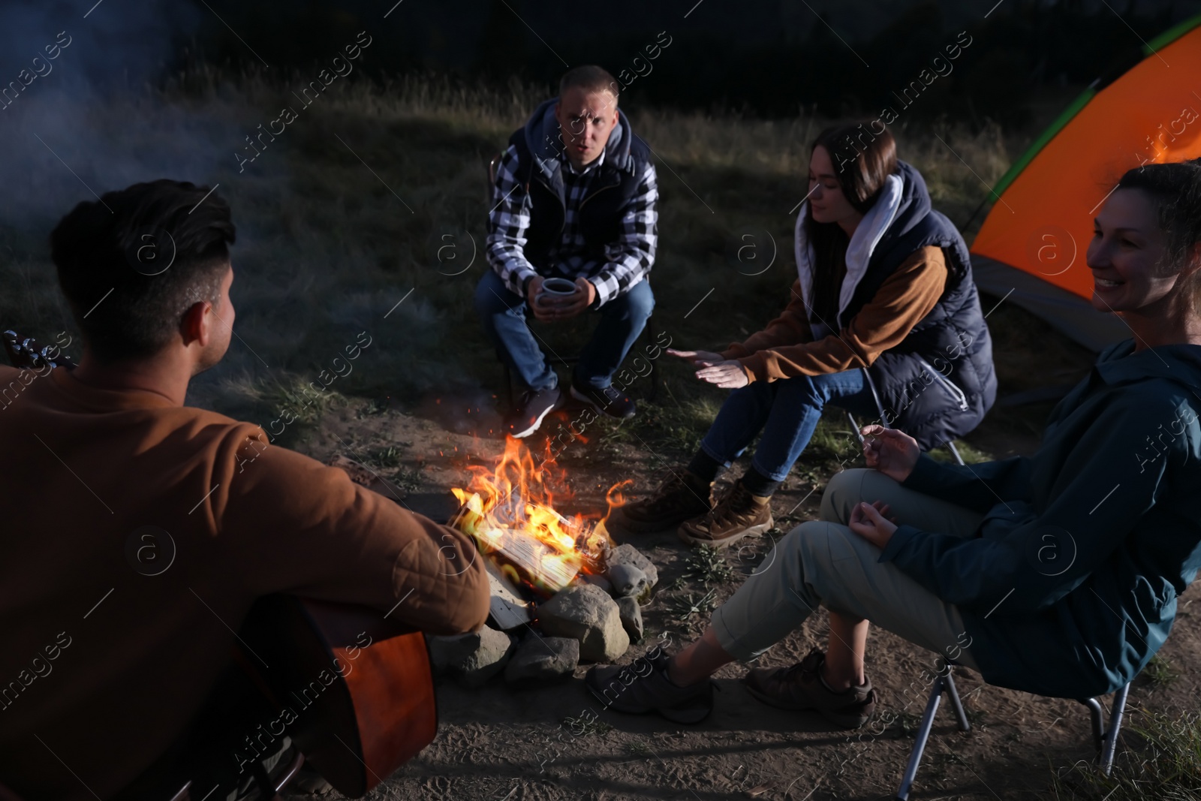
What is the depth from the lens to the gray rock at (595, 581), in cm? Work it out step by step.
Opposite edges: (579, 578), (614, 596)
Real size across the view ≈ 15.4 cm
Size in pixels = √((614 - 579)² + (596 - 578)²) = 39 px
Focal length ≈ 930 px
Distance = focal length · real size / size in pixels = 930 · 15.4 / 39 = 367.2 cm
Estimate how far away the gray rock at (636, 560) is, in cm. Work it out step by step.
Opposite edges: (607, 552), (658, 576)
Real size across the view ≈ 22.6 cm
Size in pixels = √((658 - 607)² + (576 - 552)²) = 56 px
Distance = focal length · real size / size in pixels = 930 · 22.6 / 56 = 375.3 cm
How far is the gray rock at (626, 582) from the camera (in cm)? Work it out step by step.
Opposite edges: (608, 580), (648, 580)
Real size across the view ≈ 15.6 cm
Size in pixels = 648 - 608 = 40 px
Distance = focal length · real size / size in pixels = 930 · 15.6 / 40 = 362.7 cm
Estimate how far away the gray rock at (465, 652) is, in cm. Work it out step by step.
Opposite edges: (429, 646), (512, 646)
Real size across the view ≈ 28.5 cm
Size in pixels = 512 - 429 = 83 px
Distance = focal length · real size / size in pixels = 930 · 28.5 / 83 = 319.3 cm
